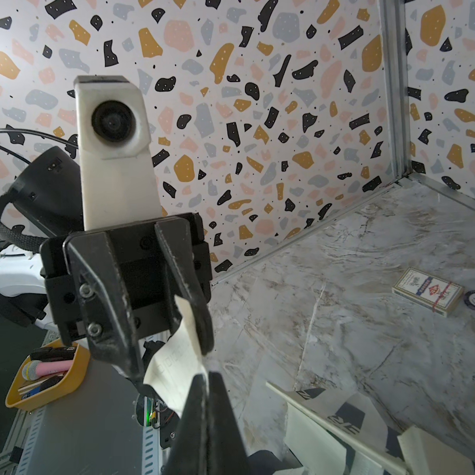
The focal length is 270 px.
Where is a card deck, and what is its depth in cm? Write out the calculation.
Position in the image: (427, 295)
Edges: (421, 305), (434, 277)
Apparent size = sqrt((434 - 421)^2 + (305 - 277)^2) = 31 px
Physical size ≈ 5.9 cm
Depth = focal length * physical size / apparent size = 270 * 5.9 / 31 = 51.4 cm
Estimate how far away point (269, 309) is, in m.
0.64
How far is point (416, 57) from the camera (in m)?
0.57
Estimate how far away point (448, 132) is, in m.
0.59
